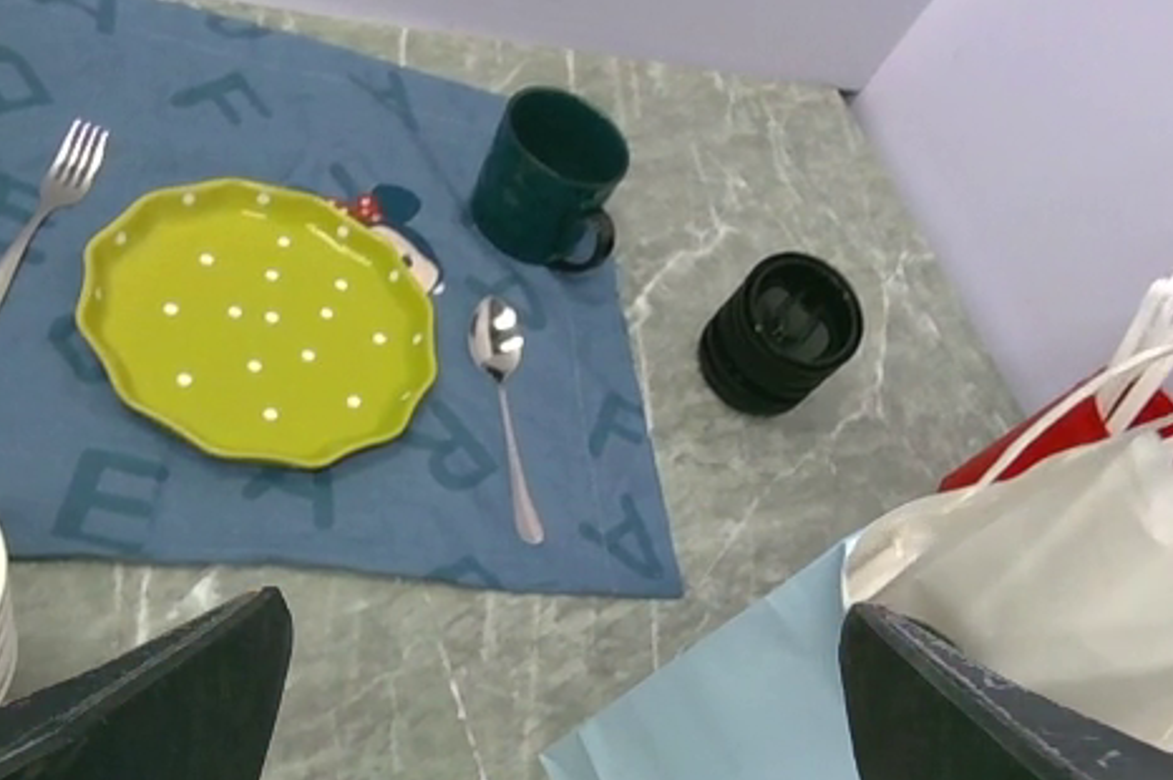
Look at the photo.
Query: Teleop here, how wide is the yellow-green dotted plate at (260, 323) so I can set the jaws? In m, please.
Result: I'd say 0.193 m.
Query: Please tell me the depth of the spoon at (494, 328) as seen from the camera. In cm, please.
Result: That's 62.9 cm.
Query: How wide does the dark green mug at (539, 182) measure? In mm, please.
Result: 88 mm wide.
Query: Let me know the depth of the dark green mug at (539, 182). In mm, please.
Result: Maybe 630 mm.
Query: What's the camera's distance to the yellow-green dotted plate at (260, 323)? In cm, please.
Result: I'd say 56.6 cm.
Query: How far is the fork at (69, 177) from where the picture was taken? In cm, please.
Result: 56.2 cm or so.
